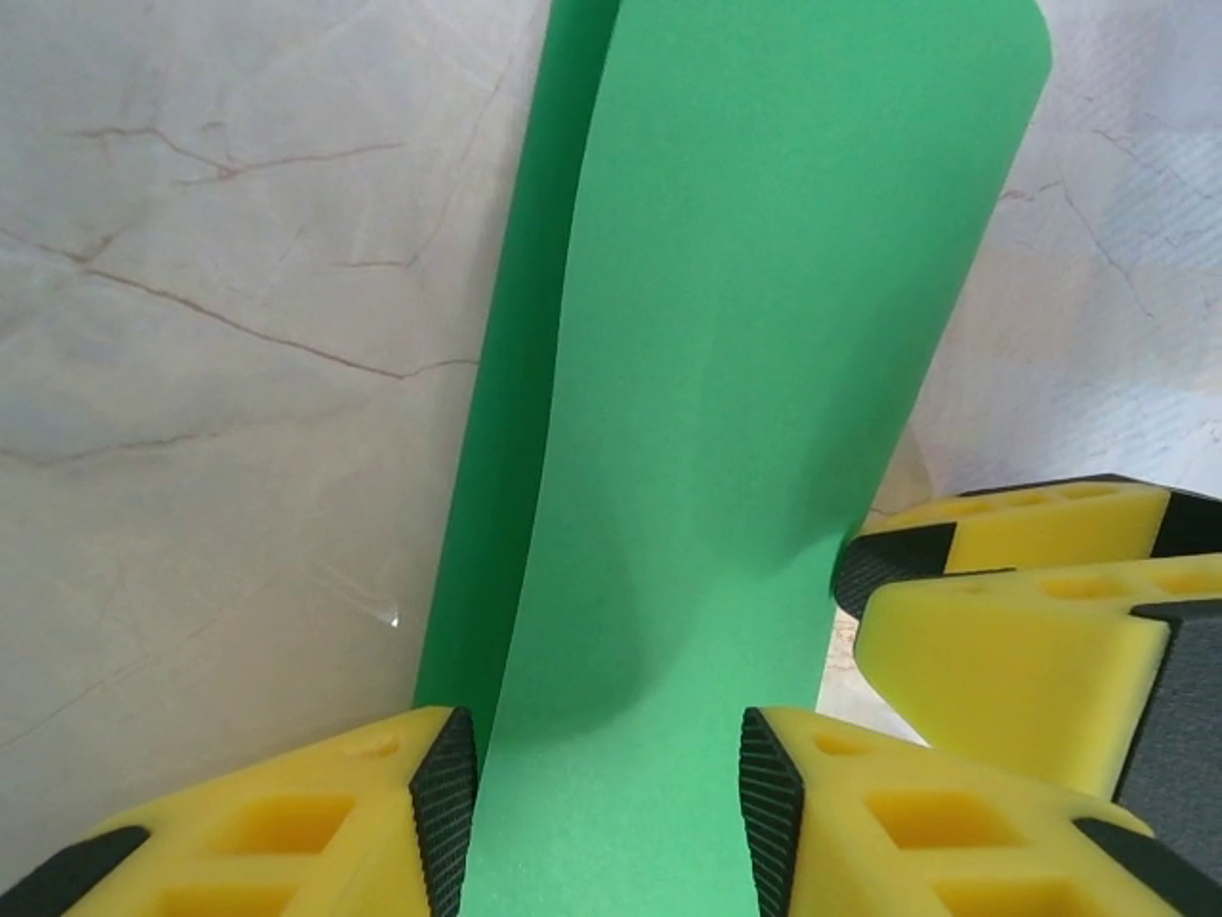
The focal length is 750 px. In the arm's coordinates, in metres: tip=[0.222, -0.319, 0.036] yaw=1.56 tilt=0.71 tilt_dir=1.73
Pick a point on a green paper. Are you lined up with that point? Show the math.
Green paper: pixel (485, 545)
Where the gripper would land if lowered vertically: (523, 677)
Error right in the picture ≈ -0.004 m
Error up in the picture ≈ 0.021 m
Picture right, in the arm's axes = (cos(yaw), sin(yaw)) = (cos(1.56), sin(1.56)) = (0.011, 1.000)
Picture up, in the arm's axes = (-sin(yaw), cos(yaw)) = (-1.000, 0.011)
Move = error right * picture right + error up * picture up = -0.004 * (0.011, 1.000) + 0.021 * (-1.000, 0.011) = (-0.021, -0.004) m
New position = tip + move = (0.222, -0.319) + (-0.021, -0.004) = (0.201, -0.323) m
Distance to move = sqrt((-0.021)^2 + (-0.004)^2) = 0.021 m
Lined up (within 0.02 m)? 0.021 >= 0.02, so no
